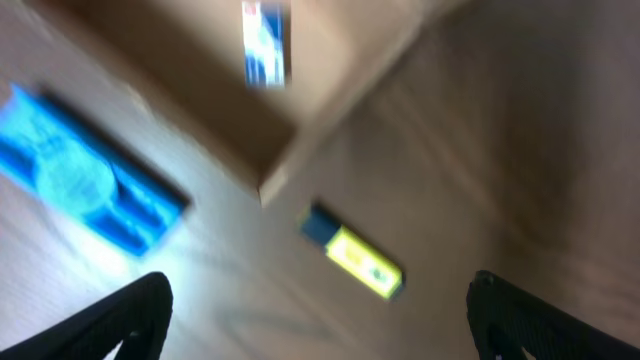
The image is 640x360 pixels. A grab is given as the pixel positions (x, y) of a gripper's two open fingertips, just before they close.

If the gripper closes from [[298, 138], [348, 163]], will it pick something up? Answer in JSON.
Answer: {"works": false, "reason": "misses"}

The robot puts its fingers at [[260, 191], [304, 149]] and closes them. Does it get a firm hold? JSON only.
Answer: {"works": false, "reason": "slips"}

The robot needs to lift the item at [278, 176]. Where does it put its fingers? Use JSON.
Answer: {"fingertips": [[261, 160], [301, 180]]}

